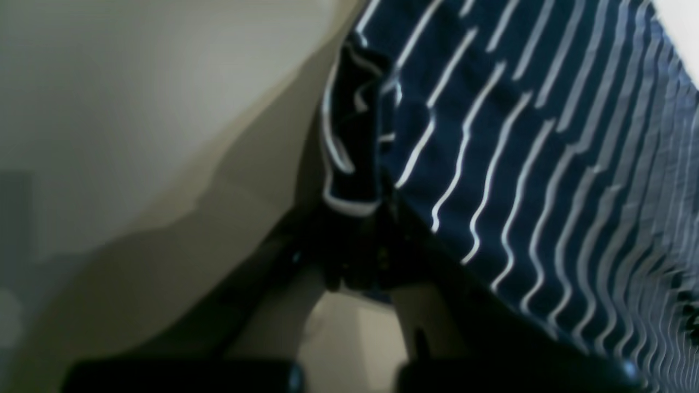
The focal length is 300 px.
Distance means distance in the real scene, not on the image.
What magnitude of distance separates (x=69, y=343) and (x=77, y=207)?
0.048 m

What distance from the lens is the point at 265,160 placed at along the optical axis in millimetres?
125

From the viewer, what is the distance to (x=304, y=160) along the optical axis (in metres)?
0.131

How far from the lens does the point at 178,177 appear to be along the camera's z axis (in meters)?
0.114

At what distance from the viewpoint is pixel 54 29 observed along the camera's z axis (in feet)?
0.328

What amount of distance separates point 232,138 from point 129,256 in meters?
0.058

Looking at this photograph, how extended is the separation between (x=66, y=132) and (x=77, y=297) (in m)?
0.058

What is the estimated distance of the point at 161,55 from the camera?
0.367ft

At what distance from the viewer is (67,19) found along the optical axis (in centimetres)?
10.1

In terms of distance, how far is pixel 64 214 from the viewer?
0.101 m

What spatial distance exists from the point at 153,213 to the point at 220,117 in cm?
4.5

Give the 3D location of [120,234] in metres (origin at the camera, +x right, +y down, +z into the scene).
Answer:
(-0.085, 0.013, 0.107)

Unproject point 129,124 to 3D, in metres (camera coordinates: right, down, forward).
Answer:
(-0.083, -0.028, 0.108)

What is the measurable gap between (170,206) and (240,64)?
0.209 feet

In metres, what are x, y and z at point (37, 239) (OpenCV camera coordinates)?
(-0.108, 0.014, 0.099)

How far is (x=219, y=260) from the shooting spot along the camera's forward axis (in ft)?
0.389

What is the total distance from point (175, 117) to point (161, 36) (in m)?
0.031

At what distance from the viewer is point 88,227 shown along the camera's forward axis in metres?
0.104
